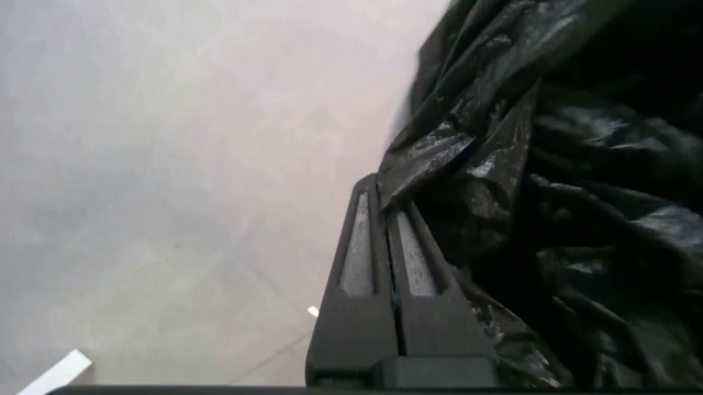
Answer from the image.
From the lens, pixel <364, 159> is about 41.3 cm away.
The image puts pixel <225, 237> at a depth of 43.7 cm.
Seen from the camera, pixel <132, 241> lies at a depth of 44.4 cm.
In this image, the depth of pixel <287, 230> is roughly 43.1 cm.
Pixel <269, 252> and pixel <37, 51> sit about 35.4 cm from each other.
